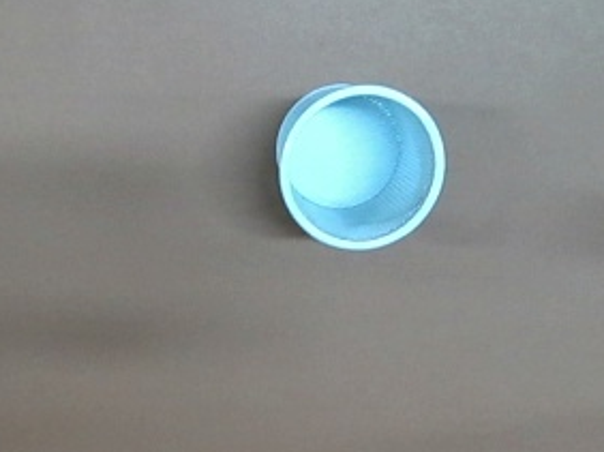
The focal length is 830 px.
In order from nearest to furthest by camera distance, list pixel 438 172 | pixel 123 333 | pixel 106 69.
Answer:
pixel 438 172 → pixel 106 69 → pixel 123 333

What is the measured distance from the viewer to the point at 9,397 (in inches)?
22.79

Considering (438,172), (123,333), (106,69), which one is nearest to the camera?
(438,172)

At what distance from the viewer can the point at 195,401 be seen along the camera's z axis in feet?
1.93

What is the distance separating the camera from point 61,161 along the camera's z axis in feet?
1.80

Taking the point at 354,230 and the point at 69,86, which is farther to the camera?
the point at 69,86

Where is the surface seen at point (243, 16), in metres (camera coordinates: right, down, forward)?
(-0.039, -0.130, 0.538)

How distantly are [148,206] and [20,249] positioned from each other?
0.10 meters

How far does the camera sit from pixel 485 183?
22.38 inches

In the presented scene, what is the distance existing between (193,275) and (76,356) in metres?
0.10

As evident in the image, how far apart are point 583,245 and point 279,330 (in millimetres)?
211

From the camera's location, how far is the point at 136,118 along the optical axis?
21.49 inches

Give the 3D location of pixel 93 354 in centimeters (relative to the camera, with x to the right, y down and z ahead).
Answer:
(-15.0, 9.2, 57.6)

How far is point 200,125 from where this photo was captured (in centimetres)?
55.0

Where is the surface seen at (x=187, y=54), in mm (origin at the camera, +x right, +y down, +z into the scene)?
(-74, -108, 540)

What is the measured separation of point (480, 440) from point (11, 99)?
1.328ft

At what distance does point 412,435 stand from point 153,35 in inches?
13.03

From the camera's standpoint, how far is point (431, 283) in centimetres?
58.1

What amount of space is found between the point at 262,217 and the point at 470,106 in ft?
0.49

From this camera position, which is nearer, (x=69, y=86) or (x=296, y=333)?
(x=69, y=86)

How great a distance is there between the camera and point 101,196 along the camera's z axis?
55.4 centimetres

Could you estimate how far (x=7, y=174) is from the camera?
54.8cm
